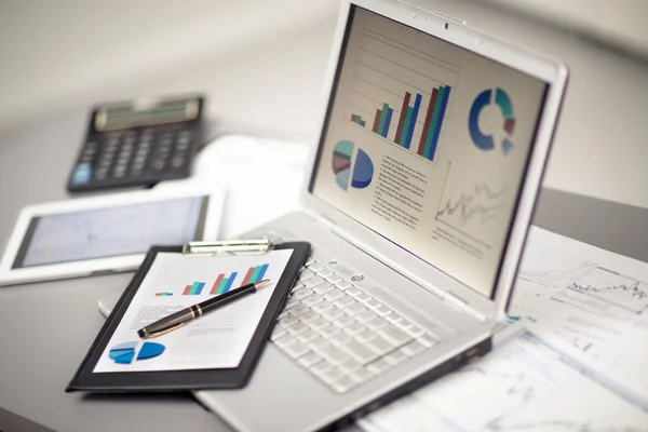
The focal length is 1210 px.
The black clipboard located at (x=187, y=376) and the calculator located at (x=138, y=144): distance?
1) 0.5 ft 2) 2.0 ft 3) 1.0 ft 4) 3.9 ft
2
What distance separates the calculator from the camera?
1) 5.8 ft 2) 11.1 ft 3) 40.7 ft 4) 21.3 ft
1
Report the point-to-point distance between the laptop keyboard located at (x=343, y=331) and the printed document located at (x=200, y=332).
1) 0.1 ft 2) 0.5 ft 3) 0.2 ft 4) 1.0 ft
2
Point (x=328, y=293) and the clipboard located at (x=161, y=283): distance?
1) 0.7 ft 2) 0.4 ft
1
